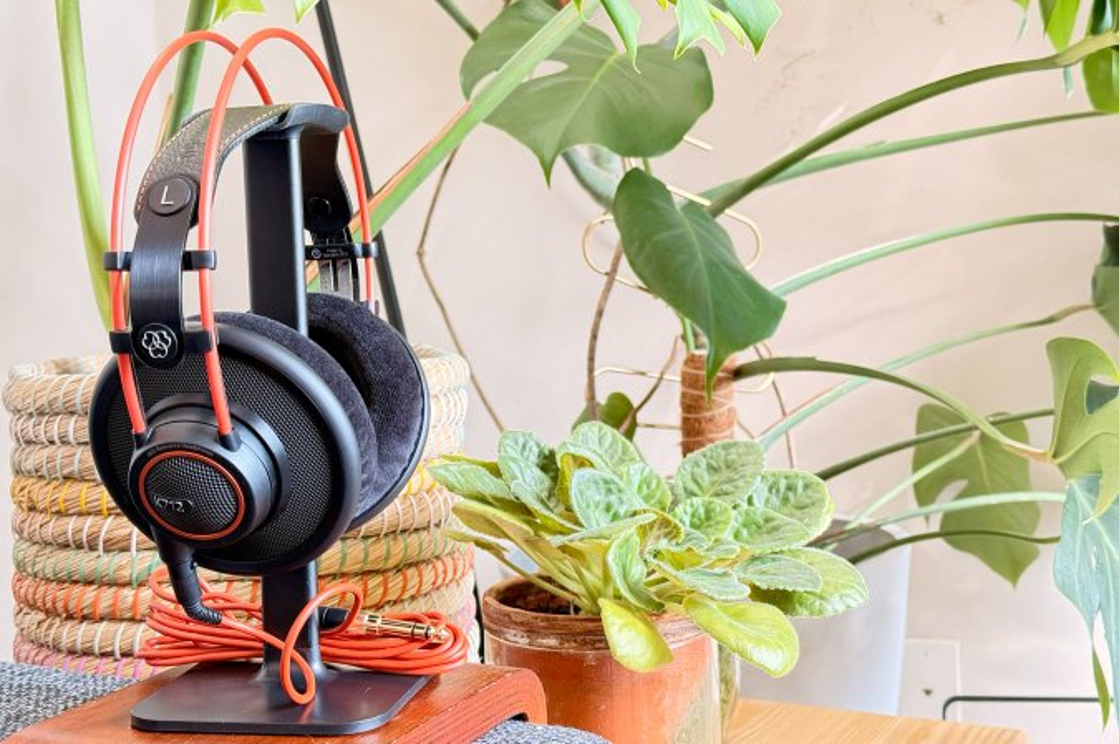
* **the headphone stand depth value (millimeters):** 826
* **the headphones at (249, 381) depth value (millimeters):** 753
* **true distance the striped woven basket at (120, 559) to the headphone stand at (292, 589) (millimeters):** 299
* **camera range to the coiled orange cable (millimeters):** 839
